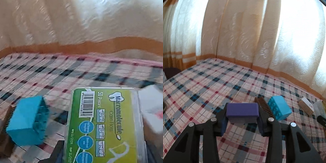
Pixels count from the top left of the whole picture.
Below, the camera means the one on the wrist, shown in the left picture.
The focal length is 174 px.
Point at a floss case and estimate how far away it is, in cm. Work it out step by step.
Pixel: (106, 140)
Endpoints: (65, 140), (145, 141)
Apparent size = sqrt((145 - 65)**2 + (141 - 140)**2) = 80 px
True size ~ 5.0 cm
Distance from the camera = focal length * true size / apparent size = 174 * 5.0 / 80 = 10.9 cm
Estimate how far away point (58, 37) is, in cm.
40.9
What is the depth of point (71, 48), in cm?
40.8
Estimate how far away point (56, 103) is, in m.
0.27
